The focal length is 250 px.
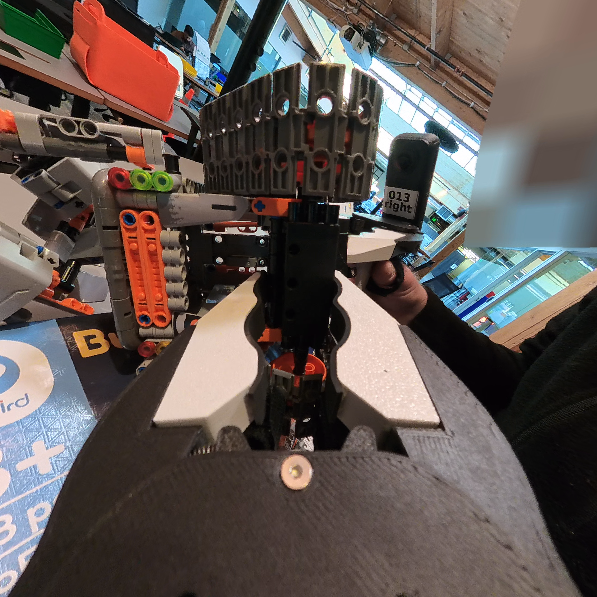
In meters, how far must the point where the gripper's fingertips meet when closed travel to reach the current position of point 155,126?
1.924

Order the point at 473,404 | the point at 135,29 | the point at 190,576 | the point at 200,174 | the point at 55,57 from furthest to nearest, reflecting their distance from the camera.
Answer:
the point at 135,29, the point at 55,57, the point at 200,174, the point at 473,404, the point at 190,576

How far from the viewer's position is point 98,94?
1.254 m

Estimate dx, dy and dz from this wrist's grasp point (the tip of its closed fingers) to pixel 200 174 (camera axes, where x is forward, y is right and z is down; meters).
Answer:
(0.433, -0.229, -0.274)

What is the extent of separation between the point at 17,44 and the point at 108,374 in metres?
1.875

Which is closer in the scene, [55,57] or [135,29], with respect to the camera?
[55,57]

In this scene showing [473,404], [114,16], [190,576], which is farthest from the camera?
[114,16]

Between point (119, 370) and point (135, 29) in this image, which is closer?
point (119, 370)

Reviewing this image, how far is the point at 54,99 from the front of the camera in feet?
3.879

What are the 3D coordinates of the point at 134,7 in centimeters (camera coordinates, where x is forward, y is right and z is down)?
(477.4, -313.2, -553.9)

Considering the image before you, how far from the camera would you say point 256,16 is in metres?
0.592

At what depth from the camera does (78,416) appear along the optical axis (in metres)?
0.121

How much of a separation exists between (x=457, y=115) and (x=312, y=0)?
3.714m

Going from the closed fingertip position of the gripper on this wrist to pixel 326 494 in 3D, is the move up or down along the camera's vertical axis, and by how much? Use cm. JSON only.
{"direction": "down", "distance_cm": 5.2}

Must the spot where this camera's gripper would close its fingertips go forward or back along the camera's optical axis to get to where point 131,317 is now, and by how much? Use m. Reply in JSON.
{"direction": "back", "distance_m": 0.020}

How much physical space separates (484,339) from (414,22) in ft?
20.612

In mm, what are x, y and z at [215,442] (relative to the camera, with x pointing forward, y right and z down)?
(66, -22, 38)

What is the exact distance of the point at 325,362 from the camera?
0.432ft

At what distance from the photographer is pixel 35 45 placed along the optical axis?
3.862 ft

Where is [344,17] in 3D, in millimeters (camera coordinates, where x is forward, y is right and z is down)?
(4756, 865, -5329)

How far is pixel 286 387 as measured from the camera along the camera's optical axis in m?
0.120

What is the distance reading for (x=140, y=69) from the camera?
1330 mm

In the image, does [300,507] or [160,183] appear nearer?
[300,507]

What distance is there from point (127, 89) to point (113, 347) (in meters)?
1.864

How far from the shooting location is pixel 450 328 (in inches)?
12.69

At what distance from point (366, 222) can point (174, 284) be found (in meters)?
0.193

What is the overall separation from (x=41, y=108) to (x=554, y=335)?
2148mm
